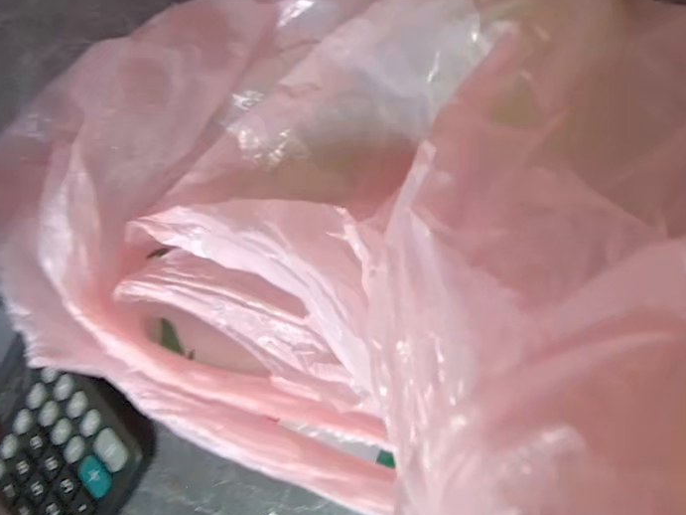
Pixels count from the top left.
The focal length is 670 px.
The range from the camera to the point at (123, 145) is 23.0 cm.
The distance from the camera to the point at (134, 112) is 23.2 cm.
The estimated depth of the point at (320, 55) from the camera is 21.0 cm.
